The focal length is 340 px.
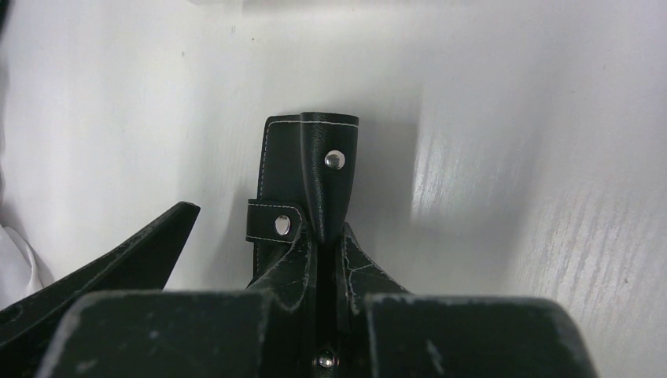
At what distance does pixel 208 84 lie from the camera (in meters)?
0.200

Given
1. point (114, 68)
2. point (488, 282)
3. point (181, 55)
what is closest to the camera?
point (488, 282)

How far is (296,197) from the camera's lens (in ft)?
0.485

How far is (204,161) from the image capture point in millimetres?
206

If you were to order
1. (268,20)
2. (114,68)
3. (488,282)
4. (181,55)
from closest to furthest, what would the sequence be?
1. (488,282)
2. (268,20)
3. (181,55)
4. (114,68)

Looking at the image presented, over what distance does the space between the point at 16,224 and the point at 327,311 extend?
0.410 meters

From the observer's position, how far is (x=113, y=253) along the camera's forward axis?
0.143m

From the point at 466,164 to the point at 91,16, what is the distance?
293 mm

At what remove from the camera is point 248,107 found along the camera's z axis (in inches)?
7.29

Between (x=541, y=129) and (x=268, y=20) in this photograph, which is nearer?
(x=541, y=129)

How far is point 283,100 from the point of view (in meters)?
0.174

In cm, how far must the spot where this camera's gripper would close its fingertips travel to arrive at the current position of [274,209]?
2.5

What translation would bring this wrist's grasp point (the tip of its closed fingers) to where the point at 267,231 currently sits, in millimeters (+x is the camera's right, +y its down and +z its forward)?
(-27, 2, 5)

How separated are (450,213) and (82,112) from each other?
293mm

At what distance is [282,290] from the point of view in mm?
77

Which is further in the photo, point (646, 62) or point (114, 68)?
point (114, 68)

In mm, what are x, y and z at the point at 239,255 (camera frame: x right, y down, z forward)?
(-53, 38, 197)

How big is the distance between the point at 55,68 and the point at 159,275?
0.806 ft

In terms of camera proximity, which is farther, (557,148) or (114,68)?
(114,68)

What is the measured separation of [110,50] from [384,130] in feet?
0.734

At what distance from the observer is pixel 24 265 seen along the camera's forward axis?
33.5cm

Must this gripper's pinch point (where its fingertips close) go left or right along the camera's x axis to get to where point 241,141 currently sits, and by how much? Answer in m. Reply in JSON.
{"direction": "left", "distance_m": 0.049}

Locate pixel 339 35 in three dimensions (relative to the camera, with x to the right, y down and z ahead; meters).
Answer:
(0.004, -0.071, 0.155)

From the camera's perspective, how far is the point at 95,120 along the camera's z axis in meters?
0.264

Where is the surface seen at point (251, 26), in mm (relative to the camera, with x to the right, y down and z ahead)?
(-43, -87, 181)

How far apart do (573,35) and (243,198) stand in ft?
0.535

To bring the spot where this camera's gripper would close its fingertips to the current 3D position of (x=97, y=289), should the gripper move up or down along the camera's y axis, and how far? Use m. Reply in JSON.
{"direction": "down", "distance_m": 0.023}
